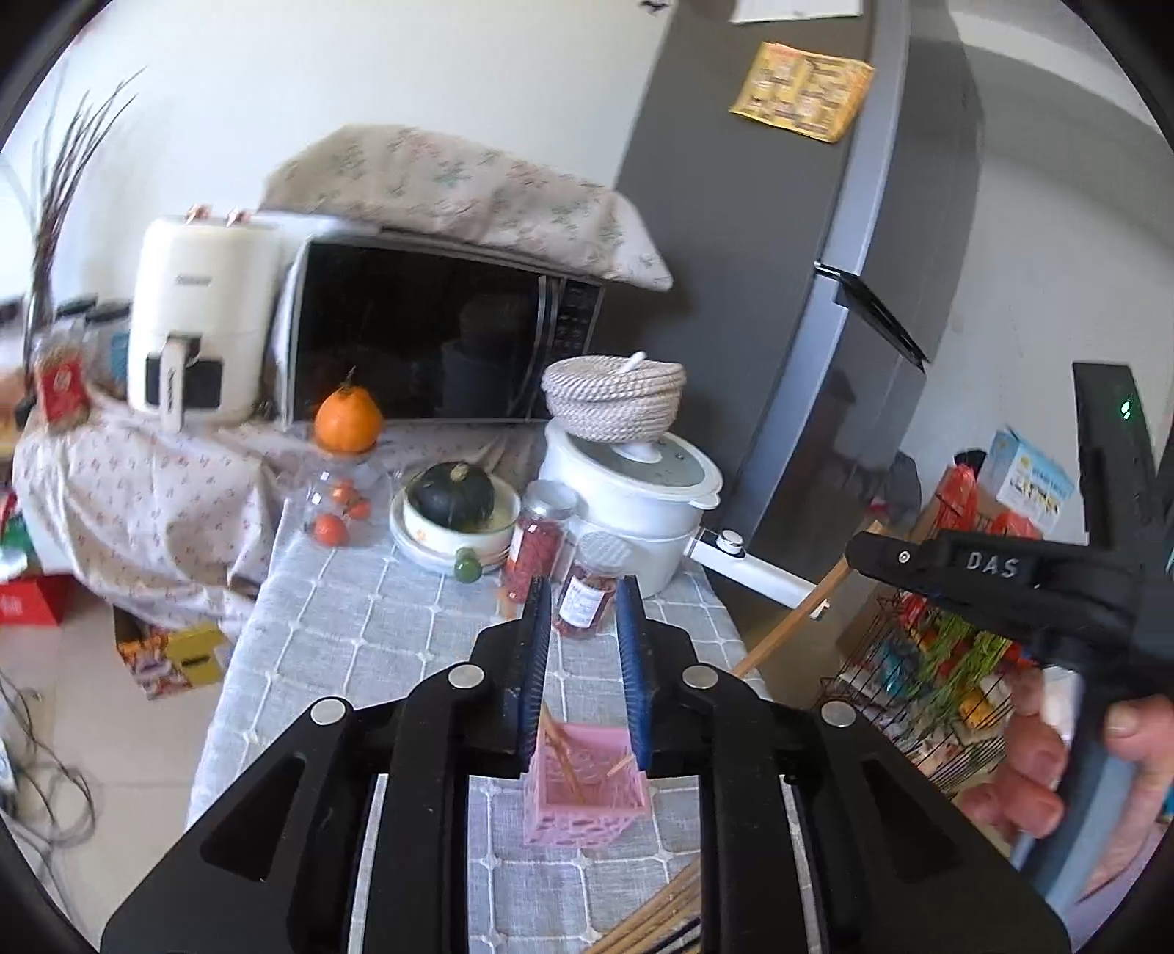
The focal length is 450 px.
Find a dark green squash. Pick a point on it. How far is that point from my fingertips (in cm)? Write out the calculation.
Where the fingertips would meet: at (585, 597), depth: about 13.1 cm
Dark green squash: at (450, 494), depth: about 53.5 cm
Ahead = object depth - fingertip depth = 53.5 - 13.1 = 40.4 cm
Right of the fingertips: about -16.6 cm
Down from the fingertips: about -1.6 cm
Total distance = sqrt(ahead^2 + right^2 + down^2) = sqrt(40.4^2 + (-16.6)^2 + (-1.6)^2) = 43.7 cm
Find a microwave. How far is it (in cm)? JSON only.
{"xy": [446, 329], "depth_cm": 58.1}
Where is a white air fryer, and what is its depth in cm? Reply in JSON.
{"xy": [213, 343], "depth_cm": 43.0}
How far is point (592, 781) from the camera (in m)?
0.288
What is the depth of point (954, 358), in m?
2.021
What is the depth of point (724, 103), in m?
0.629
